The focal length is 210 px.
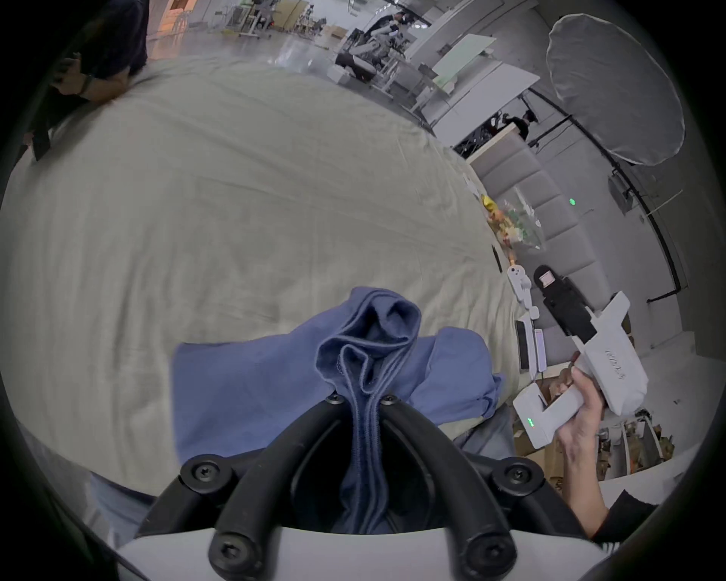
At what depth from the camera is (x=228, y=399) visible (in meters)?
0.15

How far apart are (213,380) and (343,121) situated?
62.8cm

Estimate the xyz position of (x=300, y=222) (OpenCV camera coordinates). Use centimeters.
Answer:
(-8.6, -9.4, 27.7)

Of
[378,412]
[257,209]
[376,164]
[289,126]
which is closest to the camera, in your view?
[378,412]

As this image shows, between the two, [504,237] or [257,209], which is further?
[504,237]

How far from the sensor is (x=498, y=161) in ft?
2.73

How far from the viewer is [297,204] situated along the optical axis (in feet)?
0.94

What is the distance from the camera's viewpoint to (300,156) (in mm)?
326

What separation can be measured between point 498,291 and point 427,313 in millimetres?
350

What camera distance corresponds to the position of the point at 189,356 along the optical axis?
0.15 metres

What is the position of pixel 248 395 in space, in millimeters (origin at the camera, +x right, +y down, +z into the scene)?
(-107, 98, 168)

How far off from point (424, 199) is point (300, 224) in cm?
35.2

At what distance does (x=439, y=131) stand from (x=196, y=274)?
355.2cm

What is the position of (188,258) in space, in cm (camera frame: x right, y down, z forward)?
(-19.1, -3.5, 18.2)

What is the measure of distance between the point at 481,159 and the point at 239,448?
1.40 meters

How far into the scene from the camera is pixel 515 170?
2.473ft

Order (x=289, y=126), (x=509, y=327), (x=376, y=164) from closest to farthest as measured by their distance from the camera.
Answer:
(x=289, y=126), (x=376, y=164), (x=509, y=327)

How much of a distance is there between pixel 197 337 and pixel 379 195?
0.38 meters

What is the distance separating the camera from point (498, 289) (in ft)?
1.81

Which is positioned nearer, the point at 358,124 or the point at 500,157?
the point at 358,124

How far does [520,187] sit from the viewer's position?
0.74m

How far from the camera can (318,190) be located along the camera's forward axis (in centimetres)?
31.7

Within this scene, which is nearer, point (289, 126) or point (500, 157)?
point (289, 126)
